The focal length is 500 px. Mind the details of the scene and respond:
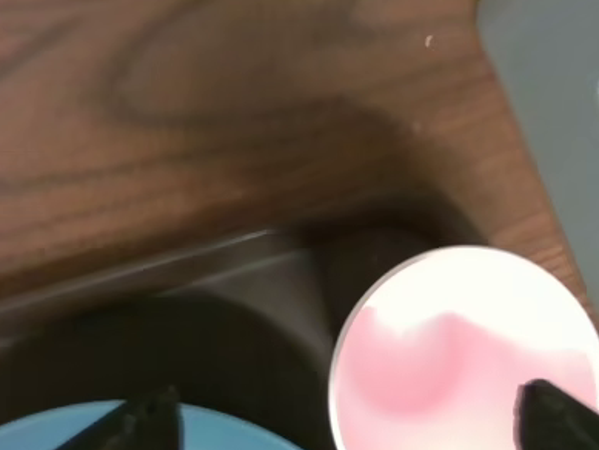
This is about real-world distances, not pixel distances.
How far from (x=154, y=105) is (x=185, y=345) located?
10.6 cm

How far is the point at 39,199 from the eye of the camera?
0.735 feet

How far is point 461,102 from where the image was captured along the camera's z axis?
23.0cm

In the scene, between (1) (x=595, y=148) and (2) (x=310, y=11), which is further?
(2) (x=310, y=11)

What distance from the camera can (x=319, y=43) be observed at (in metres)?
0.233

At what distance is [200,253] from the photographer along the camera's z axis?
0.221 meters

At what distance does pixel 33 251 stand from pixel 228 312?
8.6 cm

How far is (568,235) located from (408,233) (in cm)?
7.5

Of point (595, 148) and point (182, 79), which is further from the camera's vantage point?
point (182, 79)

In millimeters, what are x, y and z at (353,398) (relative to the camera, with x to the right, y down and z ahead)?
(15, 48, 137)

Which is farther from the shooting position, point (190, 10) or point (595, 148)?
point (190, 10)

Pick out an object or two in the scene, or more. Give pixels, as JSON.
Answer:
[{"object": "pink cup", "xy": [467, 369]}]

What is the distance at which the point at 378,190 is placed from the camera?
224mm

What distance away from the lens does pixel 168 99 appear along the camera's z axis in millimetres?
230

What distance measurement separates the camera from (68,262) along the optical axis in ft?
0.722

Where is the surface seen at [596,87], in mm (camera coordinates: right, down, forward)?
(108, -50, 173)

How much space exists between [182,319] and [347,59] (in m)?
0.138

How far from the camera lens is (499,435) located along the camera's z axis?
0.144 m
